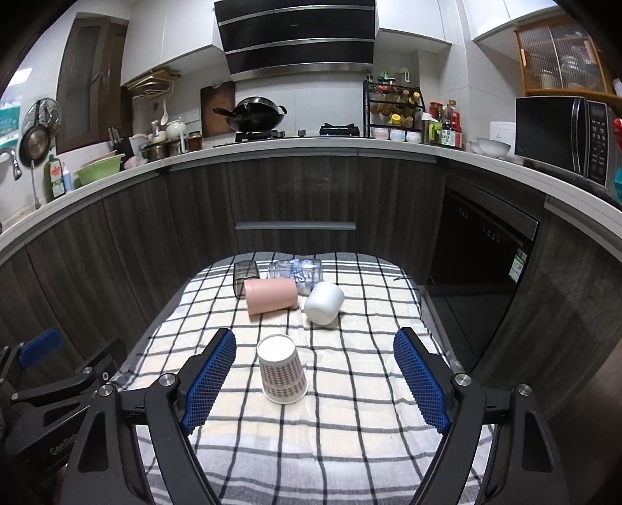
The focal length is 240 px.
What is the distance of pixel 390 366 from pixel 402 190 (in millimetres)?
828

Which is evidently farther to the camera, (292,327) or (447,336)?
(447,336)

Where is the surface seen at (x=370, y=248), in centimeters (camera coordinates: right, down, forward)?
(26.5, -9.2, 112.6)

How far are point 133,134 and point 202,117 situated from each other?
0.579 metres

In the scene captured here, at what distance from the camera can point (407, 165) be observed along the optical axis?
90.5 cm

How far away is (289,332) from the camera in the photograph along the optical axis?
44.5cm

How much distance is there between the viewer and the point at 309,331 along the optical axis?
0.446 metres

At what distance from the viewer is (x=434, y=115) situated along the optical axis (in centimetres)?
101.1

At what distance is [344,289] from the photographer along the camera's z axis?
1.836 feet

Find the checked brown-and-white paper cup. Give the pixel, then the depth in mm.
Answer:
(282, 372), 284 mm

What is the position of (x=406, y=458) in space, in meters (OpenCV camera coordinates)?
(0.117, 0.244, 0.217)

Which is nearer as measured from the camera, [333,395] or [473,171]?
[333,395]

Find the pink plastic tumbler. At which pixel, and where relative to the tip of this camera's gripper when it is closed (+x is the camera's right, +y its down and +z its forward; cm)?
(271, 296), offset (-8.7, 2.0, 33.7)

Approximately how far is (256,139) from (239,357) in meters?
1.108

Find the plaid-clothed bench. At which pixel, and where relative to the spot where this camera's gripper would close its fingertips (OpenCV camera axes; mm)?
[350,427], offset (47, 182, 144)

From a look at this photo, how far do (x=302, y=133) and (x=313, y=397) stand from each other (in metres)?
1.053

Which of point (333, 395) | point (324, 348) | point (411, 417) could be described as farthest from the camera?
point (324, 348)

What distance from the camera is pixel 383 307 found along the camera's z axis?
0.498 meters

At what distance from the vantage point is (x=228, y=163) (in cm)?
96.8

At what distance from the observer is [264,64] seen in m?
1.018
